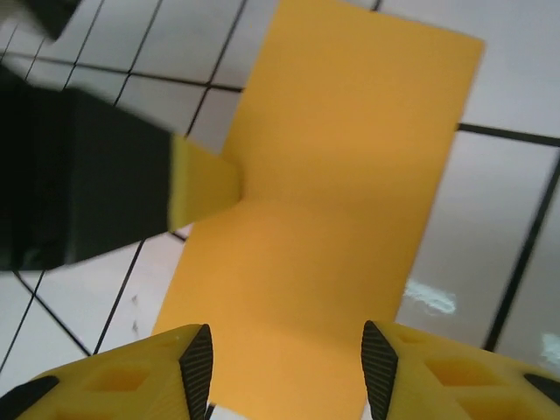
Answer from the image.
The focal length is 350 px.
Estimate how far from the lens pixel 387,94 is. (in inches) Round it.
Pixel 387,94 sits 6 in from the camera.
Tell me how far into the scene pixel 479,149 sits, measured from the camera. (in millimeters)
Along the camera's viewing axis, pixel 479,149 is 142 mm out.
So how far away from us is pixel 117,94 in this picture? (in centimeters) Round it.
The range from the camera to pixel 117,94 is 29 cm.
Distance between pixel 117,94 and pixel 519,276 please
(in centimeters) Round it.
The real-world distance between pixel 117,94 and pixel 519,276 is approximately 31 cm.
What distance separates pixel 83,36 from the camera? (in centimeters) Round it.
The depth of pixel 83,36 is 35 cm.
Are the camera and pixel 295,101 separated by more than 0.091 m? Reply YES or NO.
YES
